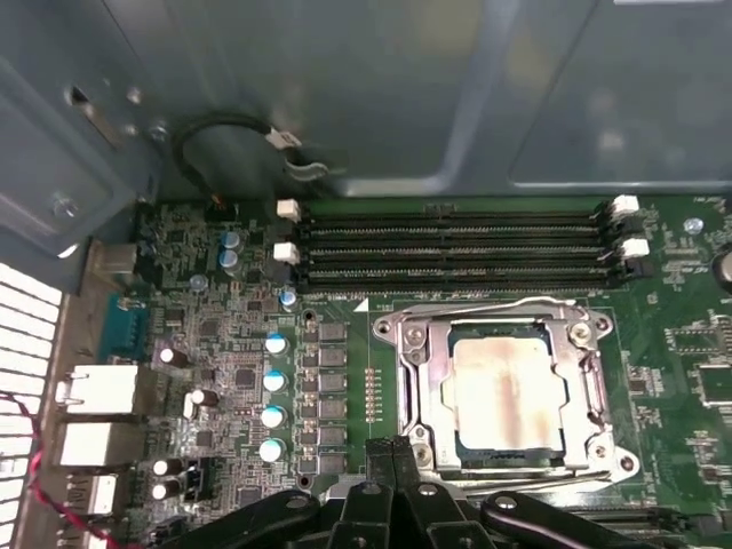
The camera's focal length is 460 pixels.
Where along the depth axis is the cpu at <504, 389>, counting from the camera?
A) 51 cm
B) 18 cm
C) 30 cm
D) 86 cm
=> B
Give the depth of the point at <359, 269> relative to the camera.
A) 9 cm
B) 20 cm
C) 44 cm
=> B
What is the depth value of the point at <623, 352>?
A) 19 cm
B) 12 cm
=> A
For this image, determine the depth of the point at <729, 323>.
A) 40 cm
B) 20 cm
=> B
